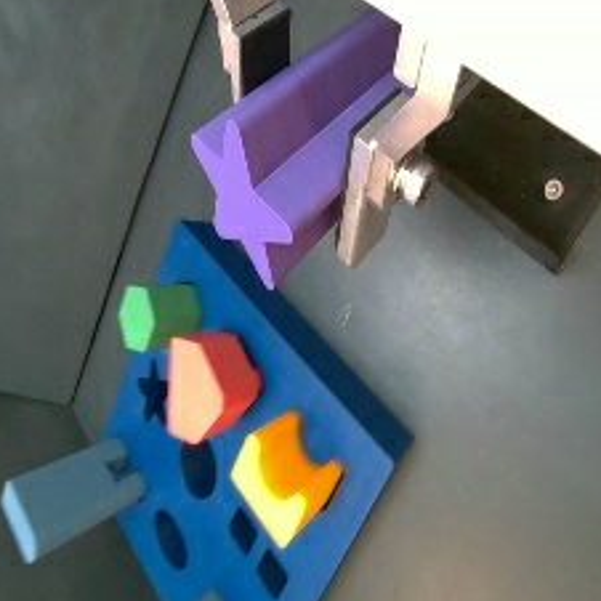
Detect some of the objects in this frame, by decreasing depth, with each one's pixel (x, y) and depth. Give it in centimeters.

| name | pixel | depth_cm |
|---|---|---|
| light blue block | [49, 506] | 32.5 |
| green hexagon block | [150, 317] | 30.8 |
| red pentagon block | [214, 381] | 27.5 |
| yellow arch block | [272, 469] | 26.4 |

